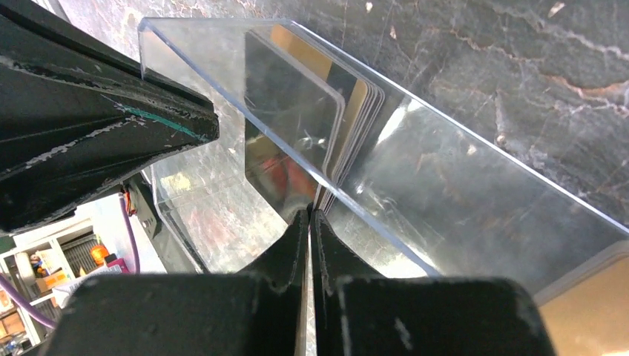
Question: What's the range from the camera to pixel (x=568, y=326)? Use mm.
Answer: 98 millimeters

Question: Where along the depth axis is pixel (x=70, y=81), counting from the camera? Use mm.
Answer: 87 millimeters

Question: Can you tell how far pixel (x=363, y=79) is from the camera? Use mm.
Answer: 120 millimeters

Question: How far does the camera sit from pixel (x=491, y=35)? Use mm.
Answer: 89 millimeters

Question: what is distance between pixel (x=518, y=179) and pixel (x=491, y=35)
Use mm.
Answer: 43 millimeters

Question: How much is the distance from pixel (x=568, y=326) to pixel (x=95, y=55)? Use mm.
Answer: 171 millimeters

